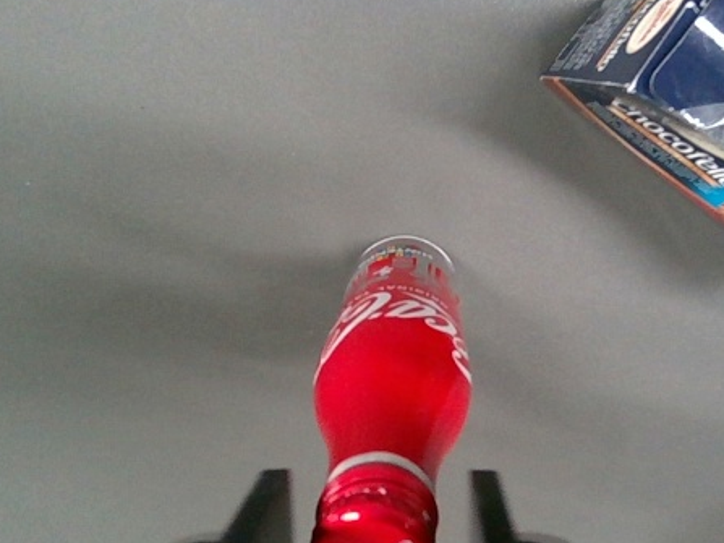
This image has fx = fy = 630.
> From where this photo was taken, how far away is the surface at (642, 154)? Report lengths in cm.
about 26.1 cm
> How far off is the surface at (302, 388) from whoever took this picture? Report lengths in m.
about 0.331 m
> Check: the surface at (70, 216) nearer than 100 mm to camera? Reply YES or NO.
NO
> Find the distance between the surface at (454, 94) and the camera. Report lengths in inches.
about 11.1 in
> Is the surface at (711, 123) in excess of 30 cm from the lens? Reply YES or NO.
NO
